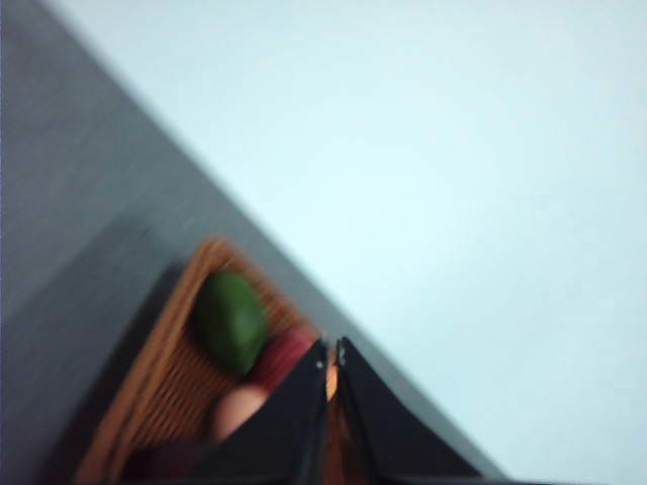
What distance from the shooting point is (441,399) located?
817mm

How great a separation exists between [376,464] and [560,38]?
66.9 cm

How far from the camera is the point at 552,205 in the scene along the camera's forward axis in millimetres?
680

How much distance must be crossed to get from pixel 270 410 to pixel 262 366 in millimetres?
302

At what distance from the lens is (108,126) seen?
544 mm

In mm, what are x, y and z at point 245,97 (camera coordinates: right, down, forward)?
(-130, -206, 656)

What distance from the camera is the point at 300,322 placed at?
0.459m

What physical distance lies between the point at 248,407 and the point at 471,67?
1.701ft

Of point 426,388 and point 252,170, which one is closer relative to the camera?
point 252,170

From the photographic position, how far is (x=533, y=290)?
731 millimetres

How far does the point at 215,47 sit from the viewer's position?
0.633 metres

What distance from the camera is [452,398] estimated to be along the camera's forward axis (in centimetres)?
81.6

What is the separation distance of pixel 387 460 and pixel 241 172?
660 mm

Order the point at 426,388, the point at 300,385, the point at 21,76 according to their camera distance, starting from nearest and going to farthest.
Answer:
the point at 300,385 → the point at 21,76 → the point at 426,388

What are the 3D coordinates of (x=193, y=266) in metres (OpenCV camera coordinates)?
(-0.107, 0.018, 0.344)

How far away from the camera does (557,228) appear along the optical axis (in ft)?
2.273

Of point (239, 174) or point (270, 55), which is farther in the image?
point (239, 174)

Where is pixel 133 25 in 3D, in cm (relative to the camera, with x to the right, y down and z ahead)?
(-27.6, -29.5, 63.0)

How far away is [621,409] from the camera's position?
0.800 meters

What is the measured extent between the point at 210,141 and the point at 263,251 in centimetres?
18.0

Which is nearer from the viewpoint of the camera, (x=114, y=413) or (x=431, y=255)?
(x=114, y=413)

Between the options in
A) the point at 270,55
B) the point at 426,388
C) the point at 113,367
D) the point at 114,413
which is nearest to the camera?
the point at 114,413

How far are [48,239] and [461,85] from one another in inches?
20.51
